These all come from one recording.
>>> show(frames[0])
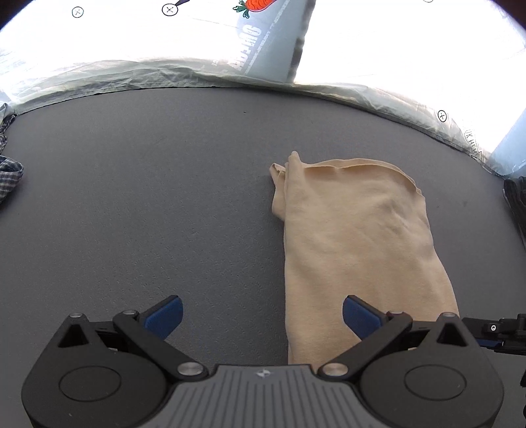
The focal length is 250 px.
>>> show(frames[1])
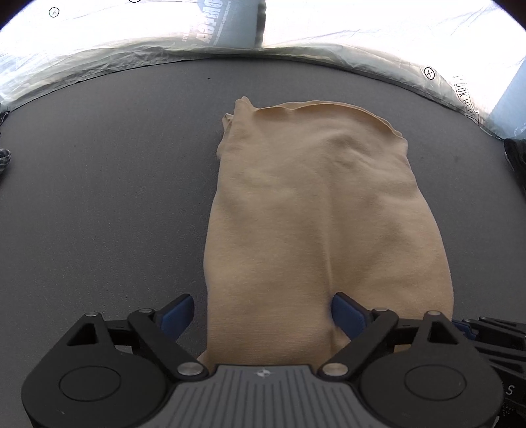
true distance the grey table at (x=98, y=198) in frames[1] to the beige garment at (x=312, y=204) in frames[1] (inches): 8.0
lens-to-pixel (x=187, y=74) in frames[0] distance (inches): 13.7
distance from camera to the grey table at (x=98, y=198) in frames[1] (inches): 8.0
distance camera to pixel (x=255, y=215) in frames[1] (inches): 6.0
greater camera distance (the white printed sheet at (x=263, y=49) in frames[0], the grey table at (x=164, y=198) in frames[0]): white printed sheet
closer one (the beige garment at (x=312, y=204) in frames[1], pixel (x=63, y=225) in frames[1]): beige garment at (x=312, y=204) in frames[1]
